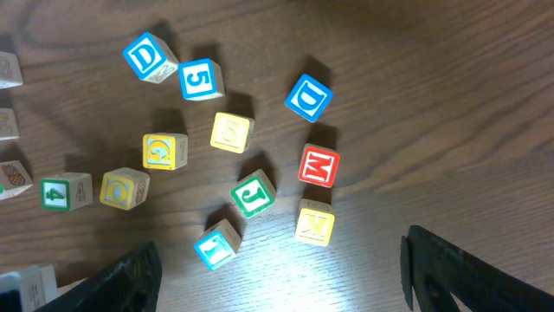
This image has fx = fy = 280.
Determine the left-right offset of the yellow cube located at [234, 126] from the fingertips.
A. 3.5 centimetres to the right
B. 3.5 centimetres to the left
Answer: B
Tell me the end-effector-frame translation to the blue-lettered cube located at [310, 95].
A. 2.9 centimetres to the right; 1.9 centimetres up; 16.1 centimetres forward
B. 2.9 centimetres to the left; 1.9 centimetres up; 16.1 centimetres forward
Answer: A
If the hand keeps moving straight where it points, how far until the fingertips are level with the yellow cube located at [234, 126]?
A. 15.8 centimetres
B. 29.8 centimetres
Answer: A
